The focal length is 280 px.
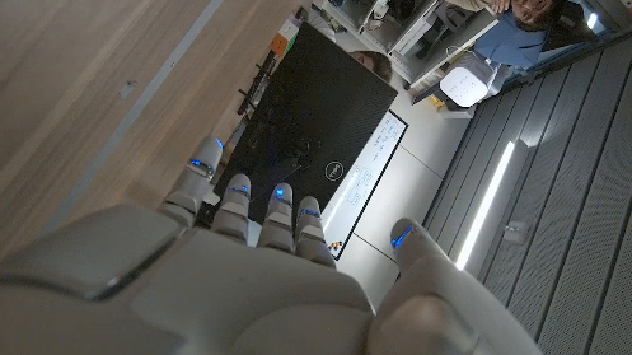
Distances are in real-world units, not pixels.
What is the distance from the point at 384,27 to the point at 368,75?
156.7 centimetres

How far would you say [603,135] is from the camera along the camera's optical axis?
140.7cm

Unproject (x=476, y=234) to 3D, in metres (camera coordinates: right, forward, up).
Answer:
(1.016, 1.708, -0.335)

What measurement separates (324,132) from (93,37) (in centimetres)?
75.2

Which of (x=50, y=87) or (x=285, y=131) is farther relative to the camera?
(x=285, y=131)

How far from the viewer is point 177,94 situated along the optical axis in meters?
0.340

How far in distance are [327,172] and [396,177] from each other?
1.573 meters

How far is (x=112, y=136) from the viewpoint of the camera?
0.271m

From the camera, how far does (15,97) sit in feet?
0.543

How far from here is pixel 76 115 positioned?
215 mm

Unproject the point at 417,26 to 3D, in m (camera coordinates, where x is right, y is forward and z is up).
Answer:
(0.696, 1.883, 0.946)

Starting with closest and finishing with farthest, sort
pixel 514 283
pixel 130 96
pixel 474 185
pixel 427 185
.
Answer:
pixel 130 96 < pixel 514 283 < pixel 474 185 < pixel 427 185

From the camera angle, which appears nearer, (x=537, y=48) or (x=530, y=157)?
(x=537, y=48)

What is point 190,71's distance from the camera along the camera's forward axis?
336 mm

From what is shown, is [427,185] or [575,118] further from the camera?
[427,185]

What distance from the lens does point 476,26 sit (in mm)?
1657

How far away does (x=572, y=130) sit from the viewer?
1.577 metres

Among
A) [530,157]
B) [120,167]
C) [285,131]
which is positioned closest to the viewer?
[120,167]

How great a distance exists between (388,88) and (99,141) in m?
0.775

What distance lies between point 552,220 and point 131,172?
1857 mm

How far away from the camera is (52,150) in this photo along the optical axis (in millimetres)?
213

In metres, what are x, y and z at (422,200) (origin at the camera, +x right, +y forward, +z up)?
(0.948, 2.416, -0.188)

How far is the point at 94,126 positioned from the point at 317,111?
0.711 m
